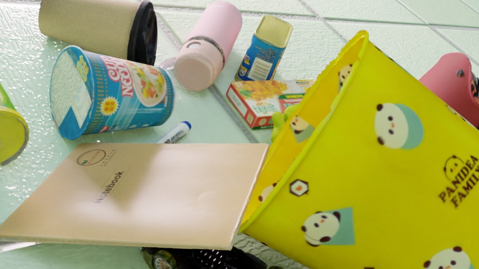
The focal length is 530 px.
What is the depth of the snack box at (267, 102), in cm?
77.8
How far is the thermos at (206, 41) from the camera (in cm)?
79.0
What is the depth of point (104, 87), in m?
0.544
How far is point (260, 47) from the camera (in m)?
0.789
